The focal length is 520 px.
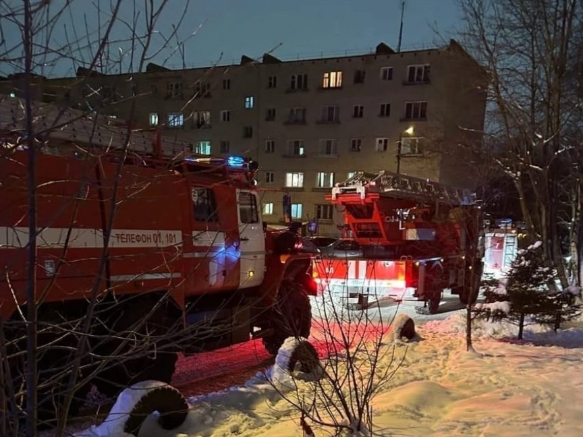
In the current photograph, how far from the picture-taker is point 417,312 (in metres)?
13.0

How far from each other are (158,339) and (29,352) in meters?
0.59

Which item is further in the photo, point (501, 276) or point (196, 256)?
point (501, 276)

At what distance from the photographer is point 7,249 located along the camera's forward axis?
2.71 m

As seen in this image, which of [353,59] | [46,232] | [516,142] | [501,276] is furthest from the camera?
[353,59]

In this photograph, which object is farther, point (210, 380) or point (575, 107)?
point (575, 107)

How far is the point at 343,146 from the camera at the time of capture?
35.4 m

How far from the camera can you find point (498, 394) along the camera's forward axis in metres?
5.35

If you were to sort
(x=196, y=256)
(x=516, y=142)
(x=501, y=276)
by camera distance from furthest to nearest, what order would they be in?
(x=516, y=142) > (x=501, y=276) > (x=196, y=256)

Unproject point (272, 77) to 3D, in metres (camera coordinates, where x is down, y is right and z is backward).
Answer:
(-10.03, -1.31, -37.21)

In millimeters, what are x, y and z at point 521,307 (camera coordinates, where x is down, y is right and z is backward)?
(1388, 3578, -8099)

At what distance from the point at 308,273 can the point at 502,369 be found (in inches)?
137

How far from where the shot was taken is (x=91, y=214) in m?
5.00

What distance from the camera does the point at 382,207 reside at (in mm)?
12600

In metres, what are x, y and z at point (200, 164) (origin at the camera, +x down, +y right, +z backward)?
(-0.62, -1.05, -6.04)

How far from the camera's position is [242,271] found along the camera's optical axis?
735 centimetres

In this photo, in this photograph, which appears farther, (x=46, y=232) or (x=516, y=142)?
(x=516, y=142)

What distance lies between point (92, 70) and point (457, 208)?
502 inches

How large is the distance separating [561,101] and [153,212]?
1243 centimetres

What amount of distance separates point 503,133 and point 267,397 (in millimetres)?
12404

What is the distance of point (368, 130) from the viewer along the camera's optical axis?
114 feet

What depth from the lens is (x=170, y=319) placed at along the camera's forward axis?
6107 mm

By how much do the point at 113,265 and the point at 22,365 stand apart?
293 centimetres
